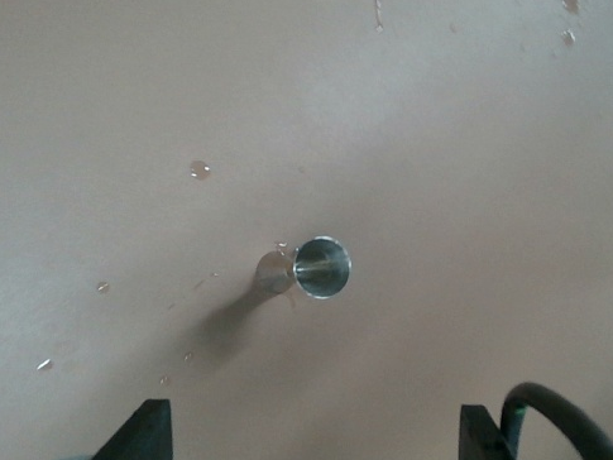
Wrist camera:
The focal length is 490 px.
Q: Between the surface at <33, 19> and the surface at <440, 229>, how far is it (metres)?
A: About 0.447 metres
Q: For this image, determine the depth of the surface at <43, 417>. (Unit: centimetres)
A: About 40.6 centimetres
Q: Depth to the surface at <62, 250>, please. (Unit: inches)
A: About 16.8 inches
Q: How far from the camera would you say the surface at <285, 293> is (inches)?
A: About 19.3 inches
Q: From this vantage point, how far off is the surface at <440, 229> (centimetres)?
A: About 56.7 centimetres
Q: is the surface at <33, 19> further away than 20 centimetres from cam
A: Yes
